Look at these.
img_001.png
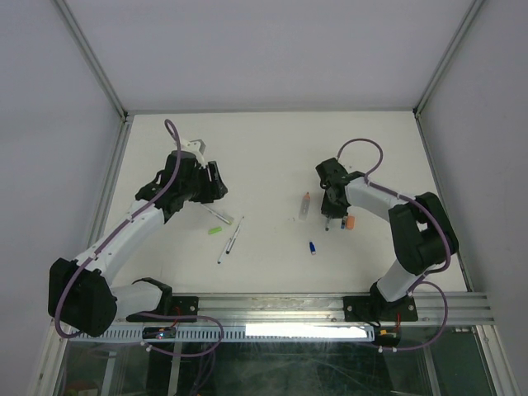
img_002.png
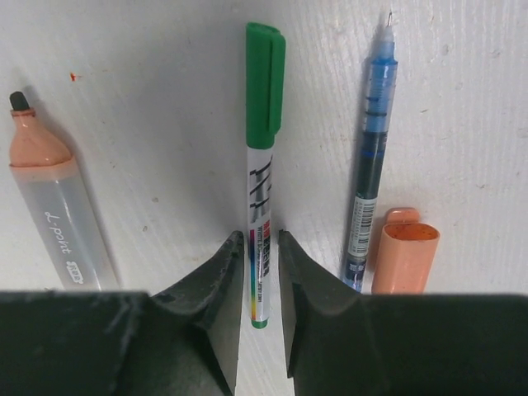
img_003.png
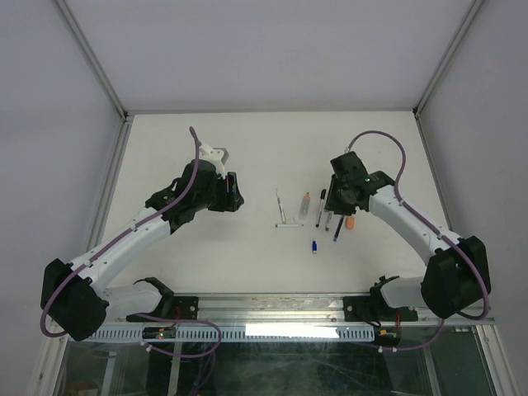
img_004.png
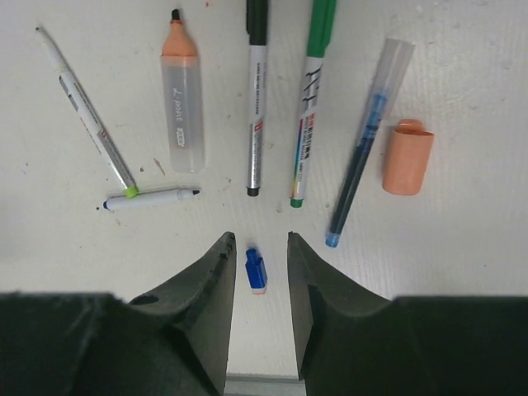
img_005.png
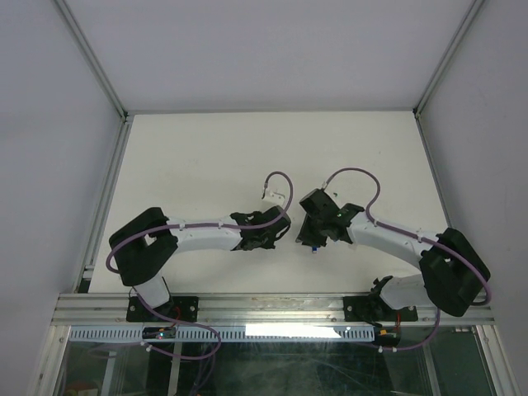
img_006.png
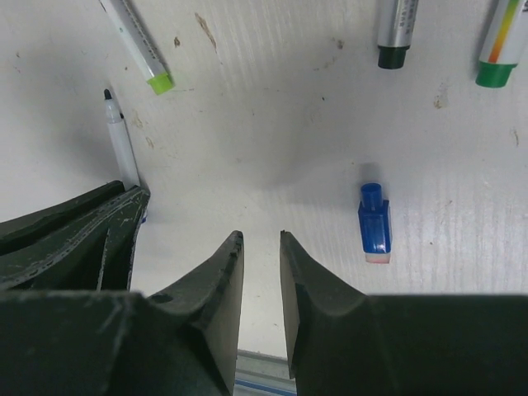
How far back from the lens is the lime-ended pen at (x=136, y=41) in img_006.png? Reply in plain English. The lime-ended pen at (x=136, y=41) in img_006.png is at a depth of 140 mm.
